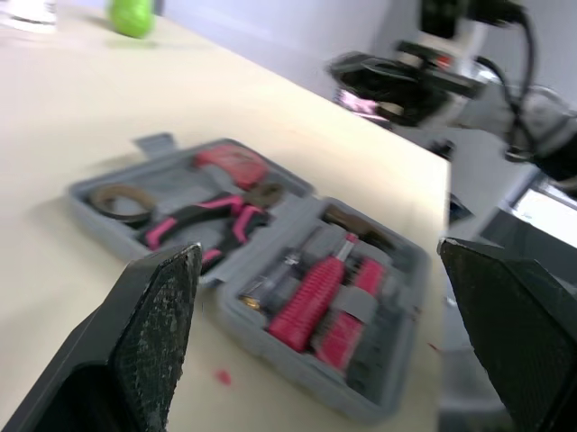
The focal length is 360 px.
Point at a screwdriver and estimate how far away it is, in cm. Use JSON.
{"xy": [293, 326], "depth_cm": 20.4}
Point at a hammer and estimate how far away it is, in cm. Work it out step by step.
Pixel: (370, 234)
Endpoints: (325, 210), (395, 246)
Size in the image = sqrt((395 - 325)^2 + (246 - 210)^2) = 79 px
True size: about 7.3 cm
Distance = focal length * true size / size in the image = 360 * 7.3 / 79 = 33.3 cm
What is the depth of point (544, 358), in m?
0.062
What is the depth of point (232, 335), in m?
0.205
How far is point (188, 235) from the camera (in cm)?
24.4
